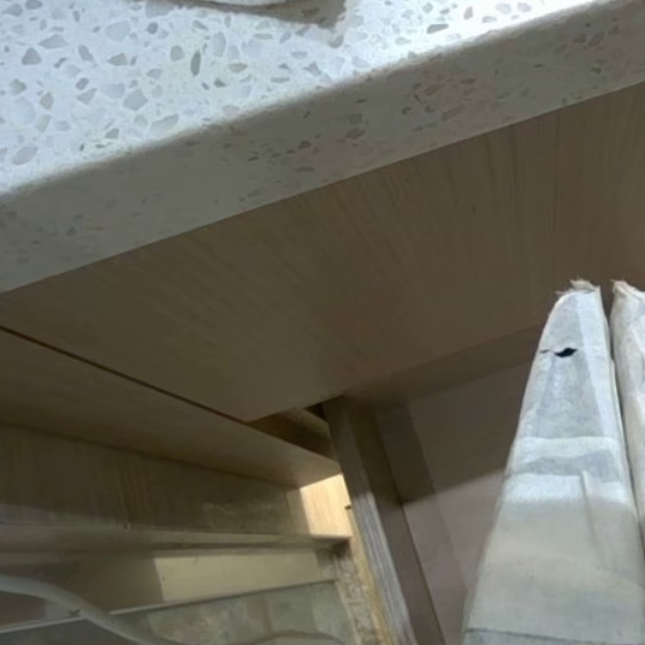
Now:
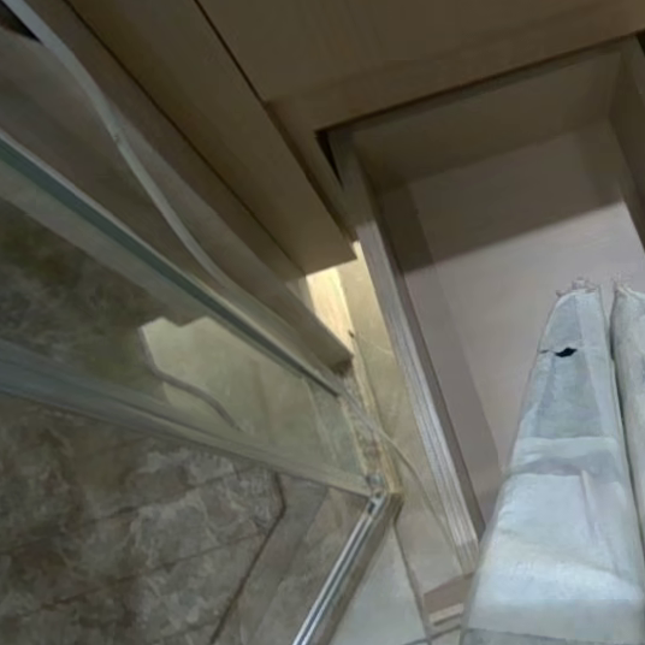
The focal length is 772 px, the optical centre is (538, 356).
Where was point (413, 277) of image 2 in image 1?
[412, 507]
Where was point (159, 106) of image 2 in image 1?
[129, 451]
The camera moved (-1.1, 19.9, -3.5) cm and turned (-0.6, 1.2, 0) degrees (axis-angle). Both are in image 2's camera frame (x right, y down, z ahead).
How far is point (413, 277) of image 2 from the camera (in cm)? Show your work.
Match in image 1: (412, 507)
Lens distortion: small
Without the rotation = (412, 507) rotated by (0.6, -1.2, 0) degrees = (396, 499)
Shift in y = 499 - 277 = 222 px
Pixels from centre = 499 - 356 = 143 px
Depth = (focal length * move down - pixels from centre * move ahead) / shift = (772 * 19.9 - 143 * (-3.5)) / 222 = (15362.8 - (-500.5)) / 222 = 15863.3 / 222 = 71.5 cm
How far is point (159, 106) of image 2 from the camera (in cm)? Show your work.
Match in image 1: (129, 451)
Lens distortion: small
Without the rotation = (129, 451) rotated by (0.6, -1.2, 0) degrees = (109, 444)
Shift in y = 444 - 106 = 338 px
Pixels from centre = 444 - 356 = 88 px
Depth = (focal length * move down - pixels from centre * move ahead) / shift = (772 * 19.9 - 88 * (-3.5)) / 338 = (15362.8 - (-308)) / 338 = 15670.8 / 338 = 46.4 cm
